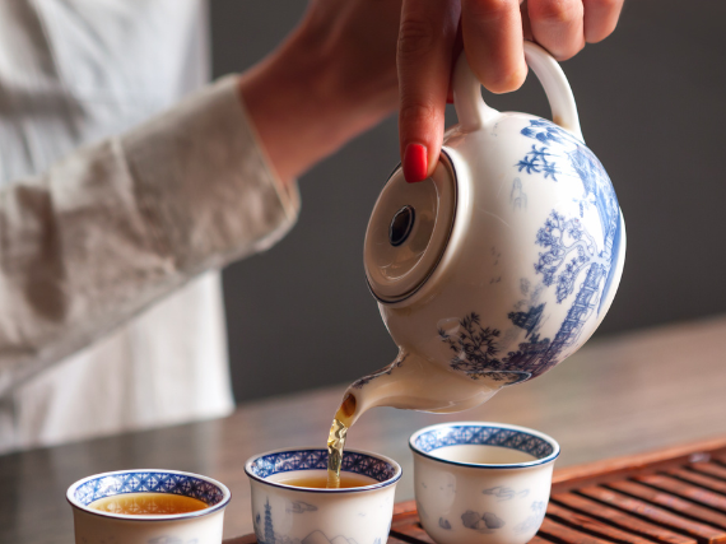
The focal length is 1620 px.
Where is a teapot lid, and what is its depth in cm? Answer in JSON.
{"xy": [409, 232], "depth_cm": 64.9}
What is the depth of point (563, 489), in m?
0.803
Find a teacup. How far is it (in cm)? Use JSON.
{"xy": [148, 543], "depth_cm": 61.5}
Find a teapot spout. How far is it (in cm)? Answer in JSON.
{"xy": [415, 389], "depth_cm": 67.8}
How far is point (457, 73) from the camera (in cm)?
67.1
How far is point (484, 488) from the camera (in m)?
0.688
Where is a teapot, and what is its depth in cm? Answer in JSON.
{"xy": [491, 255], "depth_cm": 62.6}
